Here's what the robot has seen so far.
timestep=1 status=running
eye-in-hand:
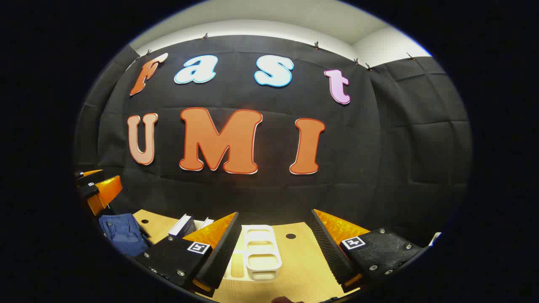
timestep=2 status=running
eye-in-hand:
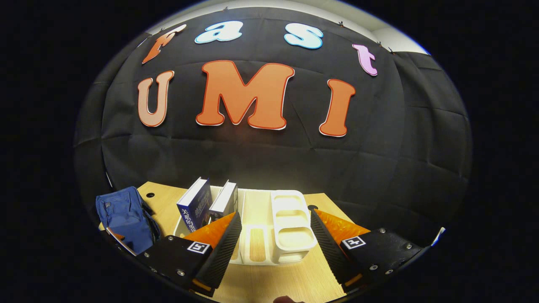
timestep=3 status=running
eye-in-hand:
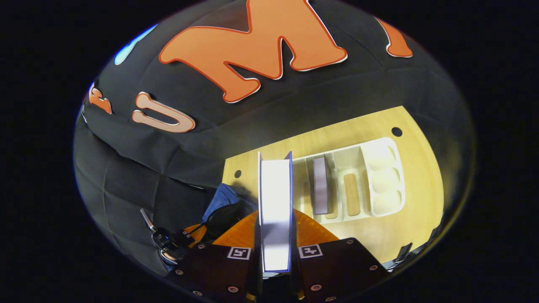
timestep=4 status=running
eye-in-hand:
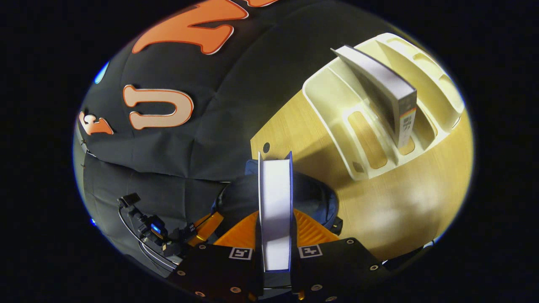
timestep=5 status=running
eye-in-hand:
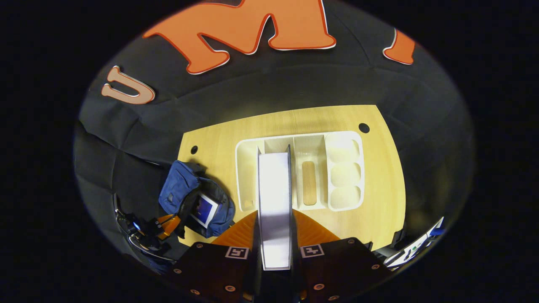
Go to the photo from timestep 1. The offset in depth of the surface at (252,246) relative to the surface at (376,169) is -33.7 centimetres.
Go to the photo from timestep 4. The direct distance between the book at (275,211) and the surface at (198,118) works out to 54.2 centimetres.
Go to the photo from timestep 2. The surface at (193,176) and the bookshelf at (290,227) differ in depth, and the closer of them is the bookshelf at (290,227).
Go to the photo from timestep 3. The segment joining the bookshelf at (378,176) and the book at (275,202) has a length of 31.1 centimetres.
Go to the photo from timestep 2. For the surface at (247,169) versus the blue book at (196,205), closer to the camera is the blue book at (196,205).
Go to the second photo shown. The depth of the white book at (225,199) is 26.0 centimetres.
